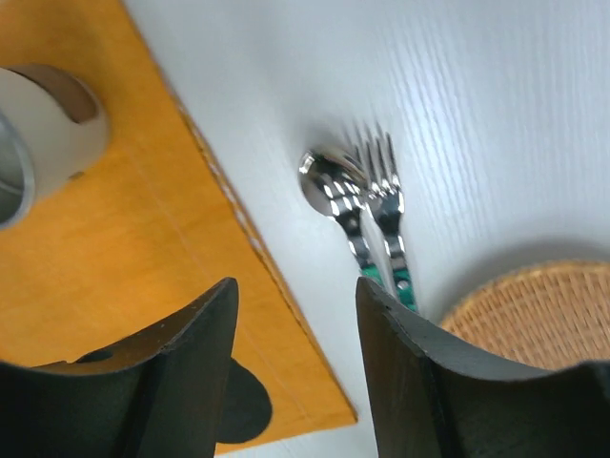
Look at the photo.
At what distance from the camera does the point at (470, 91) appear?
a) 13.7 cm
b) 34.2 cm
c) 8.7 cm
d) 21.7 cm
d
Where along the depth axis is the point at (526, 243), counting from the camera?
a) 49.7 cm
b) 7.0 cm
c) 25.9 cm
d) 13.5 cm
c
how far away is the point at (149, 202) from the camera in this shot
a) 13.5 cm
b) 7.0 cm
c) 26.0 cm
c
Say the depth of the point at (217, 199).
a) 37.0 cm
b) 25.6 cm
b
